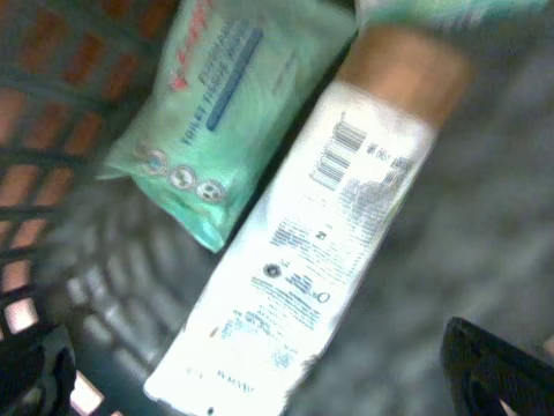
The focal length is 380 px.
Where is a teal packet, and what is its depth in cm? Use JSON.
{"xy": [252, 50], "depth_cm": 16.9}
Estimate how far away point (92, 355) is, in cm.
23.7
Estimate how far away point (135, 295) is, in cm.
23.0
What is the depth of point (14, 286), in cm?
22.2
